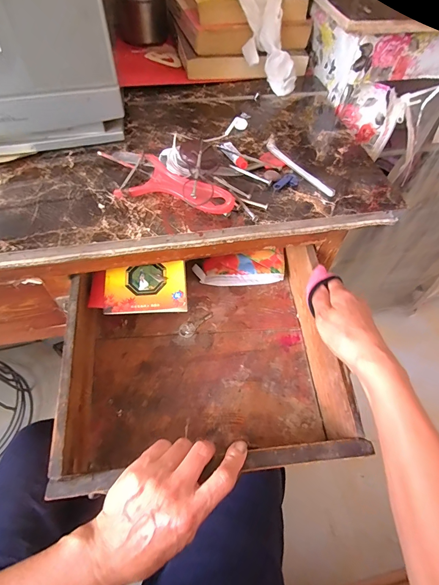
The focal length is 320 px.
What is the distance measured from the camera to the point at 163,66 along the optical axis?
1.709 ft

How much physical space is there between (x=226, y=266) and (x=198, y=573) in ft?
1.39

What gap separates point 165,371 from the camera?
44.5cm

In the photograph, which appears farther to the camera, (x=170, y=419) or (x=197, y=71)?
(x=197, y=71)

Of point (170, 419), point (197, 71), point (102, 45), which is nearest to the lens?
point (102, 45)

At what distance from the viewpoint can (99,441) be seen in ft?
1.32

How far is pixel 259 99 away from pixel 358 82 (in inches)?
5.39

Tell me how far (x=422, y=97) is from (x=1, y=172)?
57.9cm

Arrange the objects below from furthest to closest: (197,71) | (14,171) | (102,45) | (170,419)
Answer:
1. (197,71)
2. (170,419)
3. (14,171)
4. (102,45)

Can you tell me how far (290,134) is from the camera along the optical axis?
422 millimetres

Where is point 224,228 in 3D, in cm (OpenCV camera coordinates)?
(0.5, -6.5, 32.2)

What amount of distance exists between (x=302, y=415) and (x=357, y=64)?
0.47m

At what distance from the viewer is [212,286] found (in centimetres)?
50.5

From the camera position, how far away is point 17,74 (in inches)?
12.23

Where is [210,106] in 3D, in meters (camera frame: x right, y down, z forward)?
(-0.012, -0.264, 0.453)

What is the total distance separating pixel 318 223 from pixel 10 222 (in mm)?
308

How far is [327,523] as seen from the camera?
33.50 inches

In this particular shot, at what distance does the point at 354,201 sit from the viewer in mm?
349

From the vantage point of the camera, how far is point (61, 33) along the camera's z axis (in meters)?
0.30

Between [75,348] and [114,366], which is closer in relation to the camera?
[75,348]

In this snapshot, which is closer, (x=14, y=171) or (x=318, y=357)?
(x=14, y=171)

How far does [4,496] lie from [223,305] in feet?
1.42

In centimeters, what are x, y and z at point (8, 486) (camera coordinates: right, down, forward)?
(-32.0, 29.3, 49.6)
